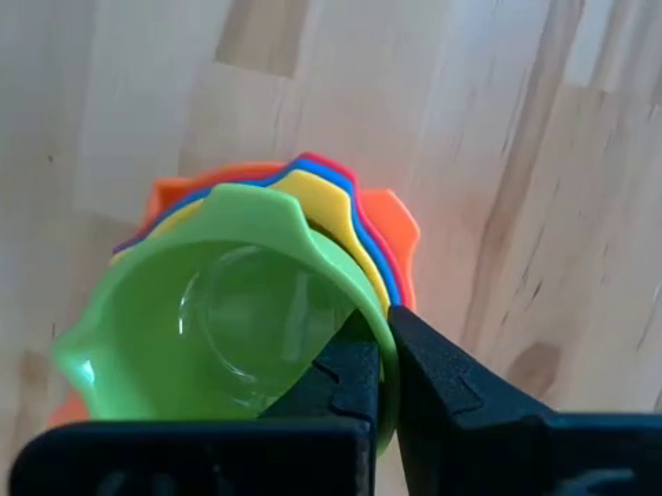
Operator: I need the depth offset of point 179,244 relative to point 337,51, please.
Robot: -79mm.
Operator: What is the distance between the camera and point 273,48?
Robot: 167mm.
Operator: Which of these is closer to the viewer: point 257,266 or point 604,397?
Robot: Point 257,266.
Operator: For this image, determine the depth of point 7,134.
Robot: 188mm.
